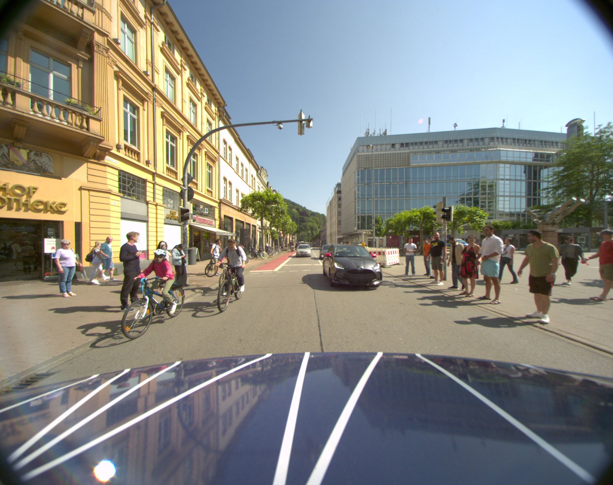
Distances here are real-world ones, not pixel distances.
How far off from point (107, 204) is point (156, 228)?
334cm

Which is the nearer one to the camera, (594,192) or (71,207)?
(71,207)

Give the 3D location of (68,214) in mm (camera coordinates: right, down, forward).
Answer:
(-9594, -1214, 8626)

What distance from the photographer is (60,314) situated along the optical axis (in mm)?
5118

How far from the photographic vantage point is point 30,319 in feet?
15.8

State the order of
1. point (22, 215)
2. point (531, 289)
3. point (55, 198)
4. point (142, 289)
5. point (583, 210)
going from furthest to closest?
point (583, 210)
point (55, 198)
point (22, 215)
point (531, 289)
point (142, 289)

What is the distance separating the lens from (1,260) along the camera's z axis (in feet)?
33.3

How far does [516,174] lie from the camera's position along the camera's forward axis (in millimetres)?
54766

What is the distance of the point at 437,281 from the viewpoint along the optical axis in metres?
7.77

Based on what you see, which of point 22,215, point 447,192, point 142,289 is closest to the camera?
point 142,289

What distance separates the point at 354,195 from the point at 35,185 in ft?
197

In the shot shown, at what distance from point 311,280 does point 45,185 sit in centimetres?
1083

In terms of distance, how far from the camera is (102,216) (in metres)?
9.47

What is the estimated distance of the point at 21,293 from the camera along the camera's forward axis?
23.2ft

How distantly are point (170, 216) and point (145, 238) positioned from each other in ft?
8.48

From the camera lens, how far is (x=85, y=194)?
9018 millimetres

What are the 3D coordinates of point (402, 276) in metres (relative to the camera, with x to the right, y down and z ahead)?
(4.73, 1.54, 10.70)

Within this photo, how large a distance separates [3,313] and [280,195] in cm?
1935

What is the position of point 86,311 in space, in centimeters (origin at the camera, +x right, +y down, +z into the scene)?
(-557, 168, 543)

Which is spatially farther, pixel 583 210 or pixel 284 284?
pixel 583 210

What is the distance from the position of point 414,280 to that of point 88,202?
46.9ft

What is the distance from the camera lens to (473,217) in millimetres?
23818

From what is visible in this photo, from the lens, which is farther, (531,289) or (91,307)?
(91,307)
